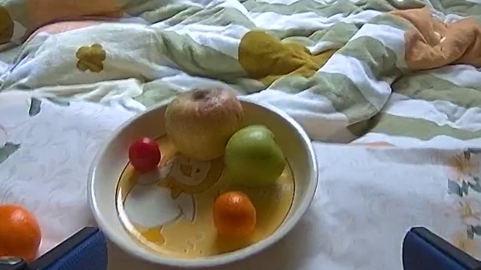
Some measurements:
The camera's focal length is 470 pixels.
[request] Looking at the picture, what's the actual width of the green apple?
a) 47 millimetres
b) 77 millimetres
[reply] a
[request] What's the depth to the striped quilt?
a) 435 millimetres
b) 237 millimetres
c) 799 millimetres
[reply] c
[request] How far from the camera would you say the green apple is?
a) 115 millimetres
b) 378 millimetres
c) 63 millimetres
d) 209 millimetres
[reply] b
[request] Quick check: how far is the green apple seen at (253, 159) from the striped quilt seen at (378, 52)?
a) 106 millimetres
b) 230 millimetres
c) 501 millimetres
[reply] c
